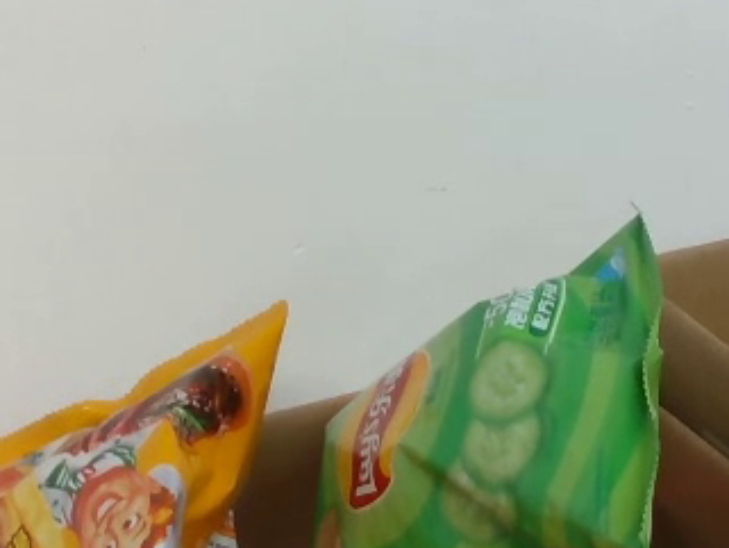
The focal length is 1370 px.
The point at (718, 344) appears at a camera distance of 0.583 metres.
The point at (668, 396) appears at a camera distance of 0.619 metres.
The point at (493, 419) appears at a camera distance of 0.451 metres.
The point at (682, 71) appears at a camera distance of 0.657 metres.
The point at (509, 533) appears at a camera distance of 0.451 metres.
